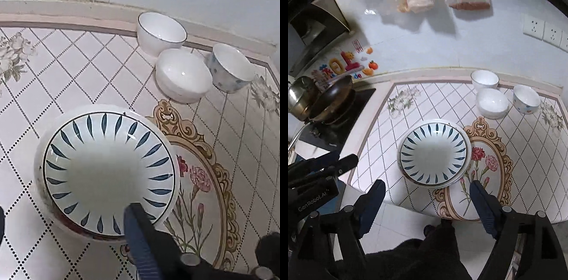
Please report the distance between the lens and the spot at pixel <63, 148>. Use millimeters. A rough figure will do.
approximately 352 mm
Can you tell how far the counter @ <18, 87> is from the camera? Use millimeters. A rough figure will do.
approximately 415 mm
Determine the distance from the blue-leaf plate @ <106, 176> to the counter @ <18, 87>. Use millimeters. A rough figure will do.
approximately 218 mm
